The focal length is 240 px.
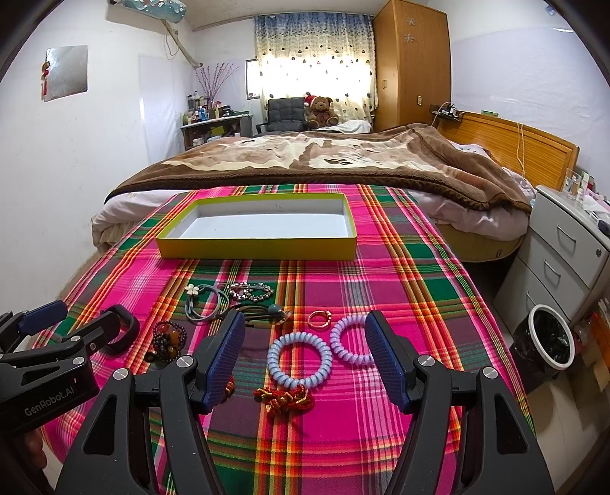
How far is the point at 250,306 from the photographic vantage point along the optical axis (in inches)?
9.10

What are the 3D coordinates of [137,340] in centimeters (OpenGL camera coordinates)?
(-17.0, -8.7, -18.5)

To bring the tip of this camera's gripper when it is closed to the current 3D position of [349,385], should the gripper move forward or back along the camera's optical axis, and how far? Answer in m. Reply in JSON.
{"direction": "forward", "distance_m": 0.029}

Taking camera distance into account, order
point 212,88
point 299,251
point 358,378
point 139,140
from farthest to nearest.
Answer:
point 212,88 → point 139,140 → point 299,251 → point 358,378

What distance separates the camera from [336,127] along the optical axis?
2.186 m

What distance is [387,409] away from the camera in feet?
0.450

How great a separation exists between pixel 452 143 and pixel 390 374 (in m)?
1.748

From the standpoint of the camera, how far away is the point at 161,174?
74.9cm

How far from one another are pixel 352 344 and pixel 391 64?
2.402m

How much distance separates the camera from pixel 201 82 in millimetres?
2051

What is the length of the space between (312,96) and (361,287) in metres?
2.679

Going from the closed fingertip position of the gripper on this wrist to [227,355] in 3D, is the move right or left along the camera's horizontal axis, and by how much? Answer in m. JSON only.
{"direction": "left", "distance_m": 0.032}

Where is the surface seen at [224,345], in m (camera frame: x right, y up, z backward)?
(-0.031, -0.036, -0.085)

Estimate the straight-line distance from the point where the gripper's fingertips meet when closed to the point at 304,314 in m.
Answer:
0.095

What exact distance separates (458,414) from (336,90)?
287.2 cm

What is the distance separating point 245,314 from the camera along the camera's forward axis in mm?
221

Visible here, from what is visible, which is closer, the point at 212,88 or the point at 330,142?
the point at 330,142

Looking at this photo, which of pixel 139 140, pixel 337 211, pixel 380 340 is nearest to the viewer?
pixel 380 340

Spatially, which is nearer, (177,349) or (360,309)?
(177,349)

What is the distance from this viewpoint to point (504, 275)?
84.0 cm

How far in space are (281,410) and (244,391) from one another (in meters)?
0.036

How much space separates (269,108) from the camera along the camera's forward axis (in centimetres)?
225.2

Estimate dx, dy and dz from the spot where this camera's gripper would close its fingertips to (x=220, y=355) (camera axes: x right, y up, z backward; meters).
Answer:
(-0.033, -0.001, 0.050)

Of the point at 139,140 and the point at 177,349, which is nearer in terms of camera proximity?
the point at 177,349

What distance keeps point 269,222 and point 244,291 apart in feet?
0.524

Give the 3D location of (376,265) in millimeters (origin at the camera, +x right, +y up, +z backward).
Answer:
(90, -11, -280)

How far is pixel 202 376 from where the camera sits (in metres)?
0.067
